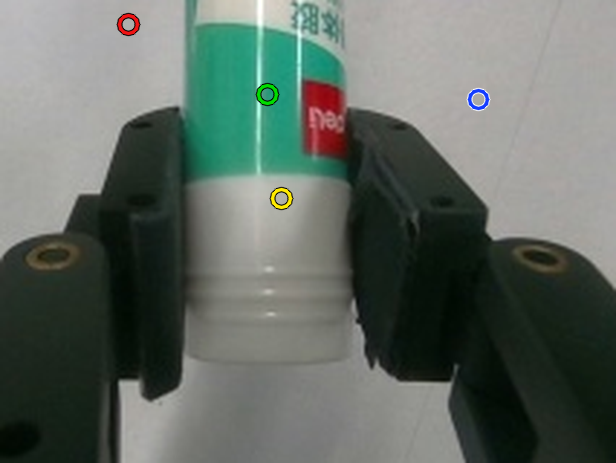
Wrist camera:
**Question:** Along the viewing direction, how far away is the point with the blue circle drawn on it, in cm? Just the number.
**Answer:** 20.0

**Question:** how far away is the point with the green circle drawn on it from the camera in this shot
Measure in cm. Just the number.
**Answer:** 8.7

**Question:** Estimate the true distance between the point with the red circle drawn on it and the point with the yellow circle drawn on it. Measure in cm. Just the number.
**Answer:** 12.4

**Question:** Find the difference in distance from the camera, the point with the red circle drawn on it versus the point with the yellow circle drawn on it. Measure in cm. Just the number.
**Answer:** 9.7

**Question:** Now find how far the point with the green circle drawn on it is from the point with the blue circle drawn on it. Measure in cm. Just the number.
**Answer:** 12.9

